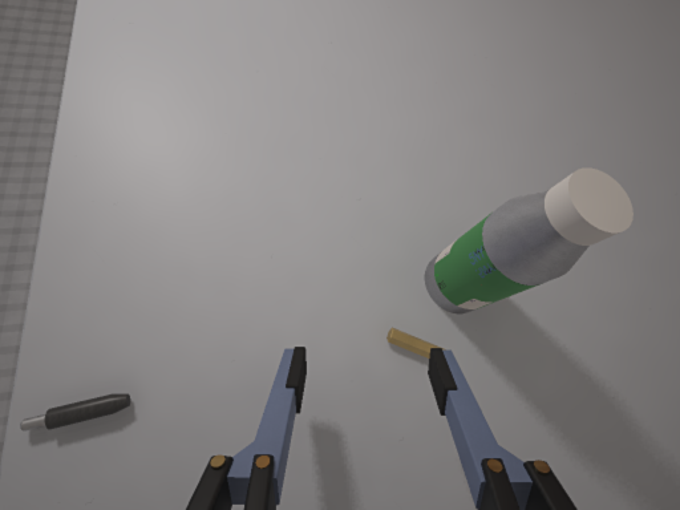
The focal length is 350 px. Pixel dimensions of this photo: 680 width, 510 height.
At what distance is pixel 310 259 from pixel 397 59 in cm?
21.6

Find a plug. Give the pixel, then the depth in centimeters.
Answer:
[79,412], 16.8 centimeters

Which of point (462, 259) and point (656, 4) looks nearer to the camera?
point (462, 259)

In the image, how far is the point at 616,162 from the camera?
1.092ft

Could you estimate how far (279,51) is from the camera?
0.962 ft

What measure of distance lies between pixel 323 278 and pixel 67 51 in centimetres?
145.2

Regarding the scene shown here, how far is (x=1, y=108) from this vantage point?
103.3 cm

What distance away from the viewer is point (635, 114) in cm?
36.7

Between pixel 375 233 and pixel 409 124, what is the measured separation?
0.361 feet

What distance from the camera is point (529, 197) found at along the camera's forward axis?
16.6 cm

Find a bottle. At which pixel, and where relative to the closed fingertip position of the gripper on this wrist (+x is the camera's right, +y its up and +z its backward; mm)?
(527,242), offset (71, 59, 20)

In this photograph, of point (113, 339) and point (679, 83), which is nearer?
point (113, 339)

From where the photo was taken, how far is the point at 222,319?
206mm

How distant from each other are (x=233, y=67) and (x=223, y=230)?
0.14 m

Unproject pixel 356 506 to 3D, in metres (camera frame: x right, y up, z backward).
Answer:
(0.009, -0.134, -0.186)

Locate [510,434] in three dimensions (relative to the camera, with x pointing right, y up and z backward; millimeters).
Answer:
(106, -112, -218)

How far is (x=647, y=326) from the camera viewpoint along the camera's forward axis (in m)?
0.27

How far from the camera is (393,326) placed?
0.745 ft
